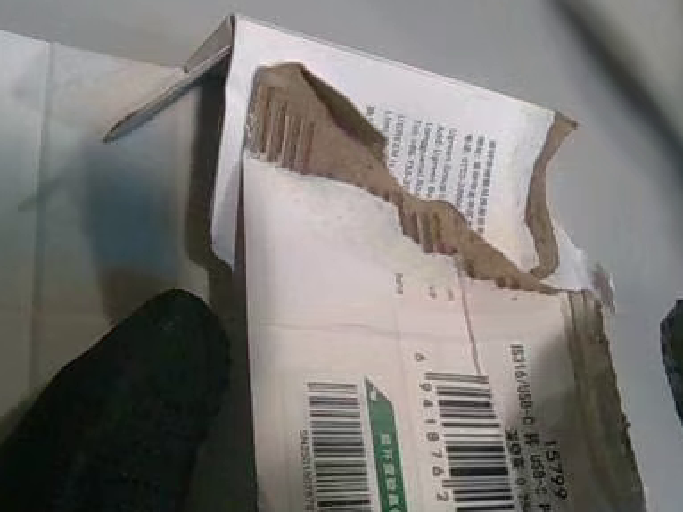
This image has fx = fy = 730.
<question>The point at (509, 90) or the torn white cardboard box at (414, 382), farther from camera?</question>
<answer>the point at (509, 90)</answer>
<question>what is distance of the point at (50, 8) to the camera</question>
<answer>12.0 cm</answer>
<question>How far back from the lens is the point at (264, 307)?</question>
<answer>9.9 cm</answer>
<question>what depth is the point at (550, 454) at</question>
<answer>11.4 cm</answer>
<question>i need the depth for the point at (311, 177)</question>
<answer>11.4 cm</answer>
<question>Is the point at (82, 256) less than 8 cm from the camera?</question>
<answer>no</answer>
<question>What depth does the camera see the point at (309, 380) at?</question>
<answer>10.0 cm</answer>
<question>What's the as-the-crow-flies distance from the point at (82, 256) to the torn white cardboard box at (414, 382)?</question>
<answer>5.2 cm</answer>
